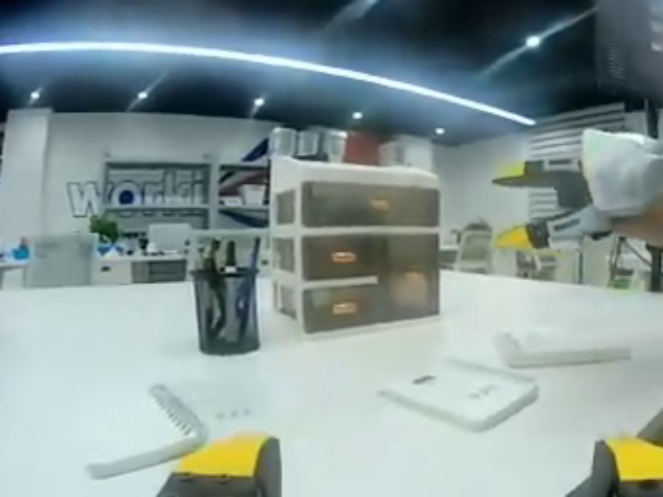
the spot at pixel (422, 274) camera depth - 609 mm
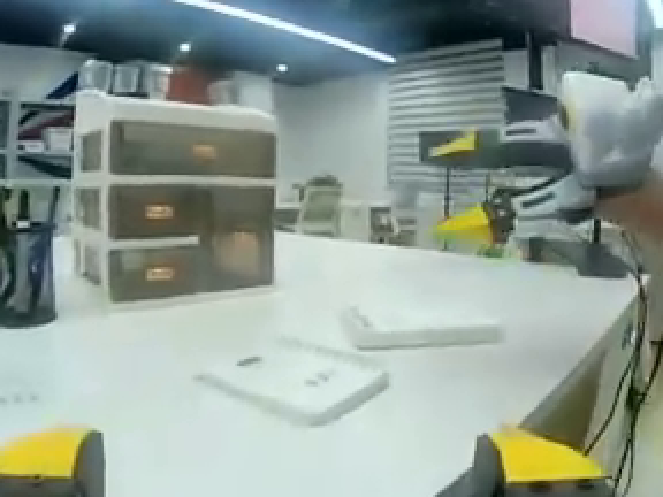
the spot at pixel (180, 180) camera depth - 522 mm
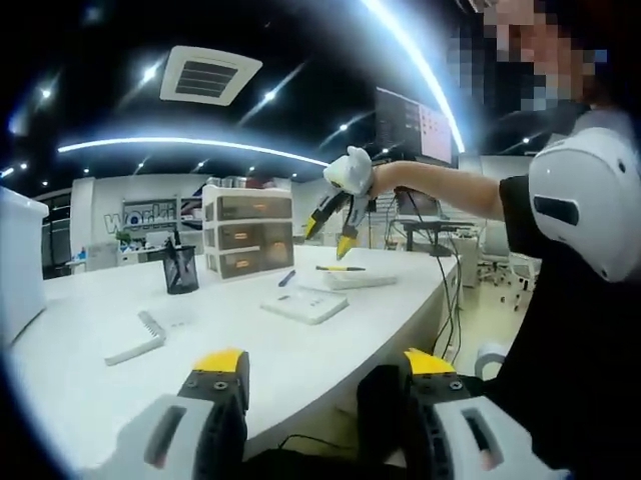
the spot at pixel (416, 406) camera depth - 57 mm
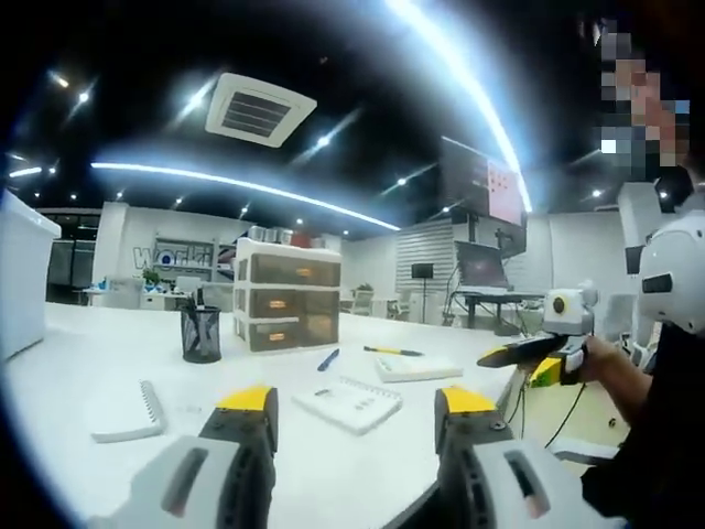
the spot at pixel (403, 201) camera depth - 4418 mm
